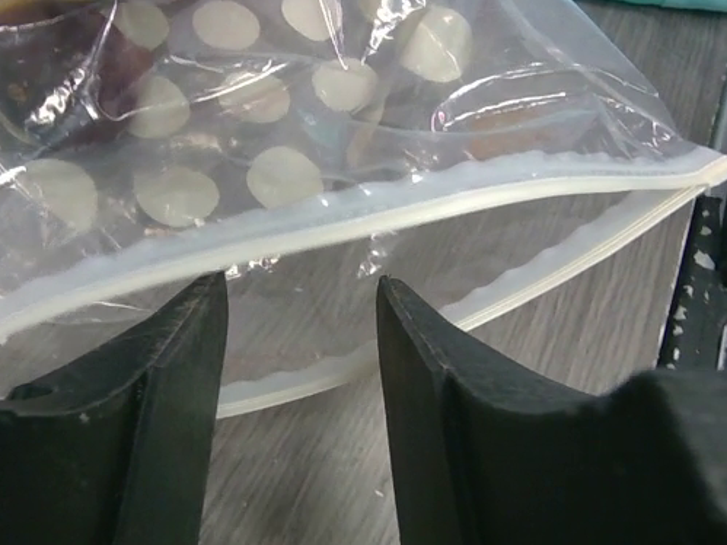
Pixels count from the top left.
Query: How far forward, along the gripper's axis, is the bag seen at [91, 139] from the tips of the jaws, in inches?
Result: 2.9in.
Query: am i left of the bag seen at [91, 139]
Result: No.
